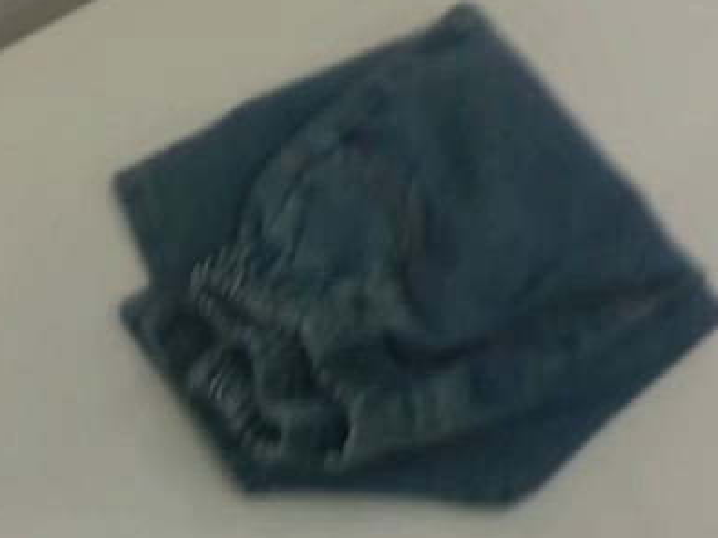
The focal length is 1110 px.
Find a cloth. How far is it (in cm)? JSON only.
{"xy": [410, 290], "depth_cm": 59.6}
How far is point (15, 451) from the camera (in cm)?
59.1
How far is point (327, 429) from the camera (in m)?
0.571
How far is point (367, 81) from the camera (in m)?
0.654
